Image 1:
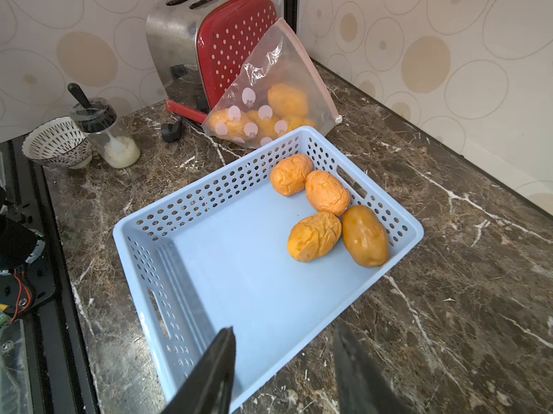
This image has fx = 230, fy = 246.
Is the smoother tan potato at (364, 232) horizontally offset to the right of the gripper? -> Yes.
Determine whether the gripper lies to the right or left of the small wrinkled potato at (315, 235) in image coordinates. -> Left.
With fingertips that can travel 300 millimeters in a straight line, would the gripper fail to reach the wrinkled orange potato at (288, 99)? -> Yes.
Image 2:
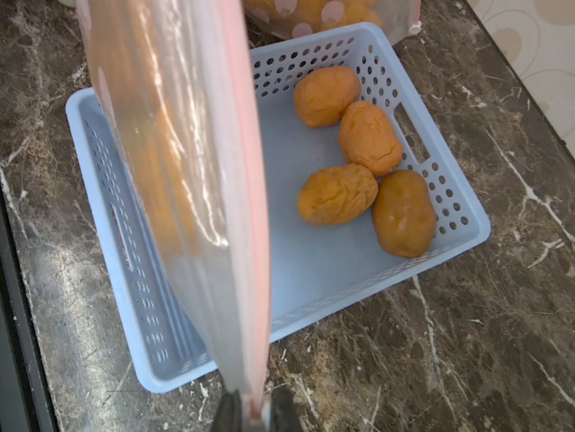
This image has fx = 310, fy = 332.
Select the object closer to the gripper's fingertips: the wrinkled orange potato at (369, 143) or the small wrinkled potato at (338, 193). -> The small wrinkled potato.
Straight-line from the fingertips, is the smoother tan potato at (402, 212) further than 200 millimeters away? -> Yes.
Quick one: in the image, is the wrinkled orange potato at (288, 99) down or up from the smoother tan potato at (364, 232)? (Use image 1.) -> Up.
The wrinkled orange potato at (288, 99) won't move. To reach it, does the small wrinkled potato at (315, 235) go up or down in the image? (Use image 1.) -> Up.
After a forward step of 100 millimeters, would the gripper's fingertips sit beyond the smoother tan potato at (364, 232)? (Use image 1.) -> No.
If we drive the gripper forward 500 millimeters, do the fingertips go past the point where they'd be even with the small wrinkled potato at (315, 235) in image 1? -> Yes.
